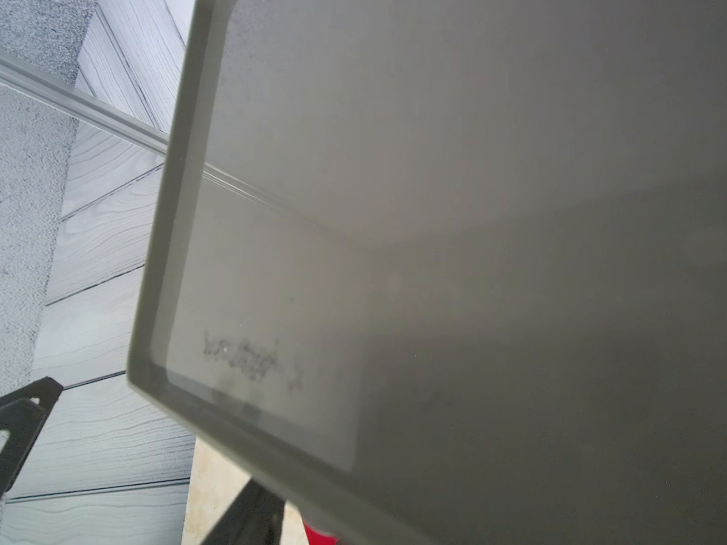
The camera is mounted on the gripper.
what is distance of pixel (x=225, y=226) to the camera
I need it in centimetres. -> 10.2 cm
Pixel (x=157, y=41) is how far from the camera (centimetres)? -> 40.2 cm
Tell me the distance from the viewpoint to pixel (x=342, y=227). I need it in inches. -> 3.1 in
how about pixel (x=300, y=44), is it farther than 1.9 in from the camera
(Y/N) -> Y
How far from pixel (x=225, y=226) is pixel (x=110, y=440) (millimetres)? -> 592 mm
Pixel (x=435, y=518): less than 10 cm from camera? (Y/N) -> Y
